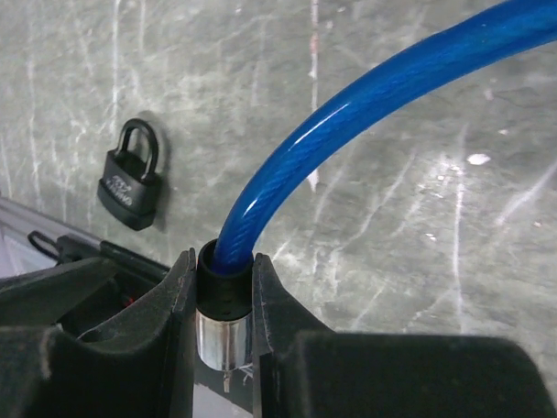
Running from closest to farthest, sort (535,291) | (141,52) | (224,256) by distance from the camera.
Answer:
1. (224,256)
2. (535,291)
3. (141,52)

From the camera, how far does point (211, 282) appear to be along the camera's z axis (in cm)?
10.7

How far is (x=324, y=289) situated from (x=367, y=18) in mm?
161

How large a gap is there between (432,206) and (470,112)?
4.9 cm

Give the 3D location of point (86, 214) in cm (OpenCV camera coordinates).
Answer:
(-20.8, 0.6, 41.4)

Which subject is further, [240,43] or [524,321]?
[240,43]

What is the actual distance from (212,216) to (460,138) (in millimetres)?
180

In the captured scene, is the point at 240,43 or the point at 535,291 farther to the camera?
the point at 240,43

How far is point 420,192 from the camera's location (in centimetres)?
20.8

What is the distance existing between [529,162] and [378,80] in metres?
0.12

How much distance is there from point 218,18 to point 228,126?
6.5 centimetres

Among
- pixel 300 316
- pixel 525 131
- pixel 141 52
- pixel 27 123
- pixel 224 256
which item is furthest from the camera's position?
pixel 27 123

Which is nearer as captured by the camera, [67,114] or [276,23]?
[276,23]

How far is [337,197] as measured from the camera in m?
0.24

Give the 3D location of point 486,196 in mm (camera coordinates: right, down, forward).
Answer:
(96, -6, 192)

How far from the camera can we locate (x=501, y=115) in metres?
0.18

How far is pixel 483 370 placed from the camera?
0.03 m

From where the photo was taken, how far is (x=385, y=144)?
210mm

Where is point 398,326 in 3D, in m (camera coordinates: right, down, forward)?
(0.071, 0.071, 0.245)

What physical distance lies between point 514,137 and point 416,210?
0.182 feet

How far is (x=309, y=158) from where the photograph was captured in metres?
0.11

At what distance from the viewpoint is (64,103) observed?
362 millimetres

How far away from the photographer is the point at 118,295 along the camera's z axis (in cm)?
39.6
